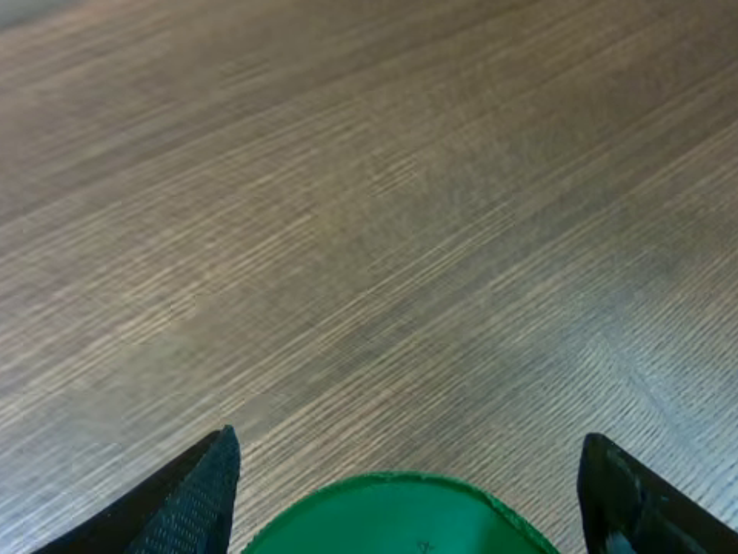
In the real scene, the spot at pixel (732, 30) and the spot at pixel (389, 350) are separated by 11.5 inches, point to point.
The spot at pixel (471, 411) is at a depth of 7.8 inches.
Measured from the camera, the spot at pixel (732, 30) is 11.2 inches away.
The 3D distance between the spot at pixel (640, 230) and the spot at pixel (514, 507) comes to 5.6 inches.
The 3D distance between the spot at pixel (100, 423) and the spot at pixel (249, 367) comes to 2.2 inches.
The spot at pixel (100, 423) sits 7.6 inches from the camera.
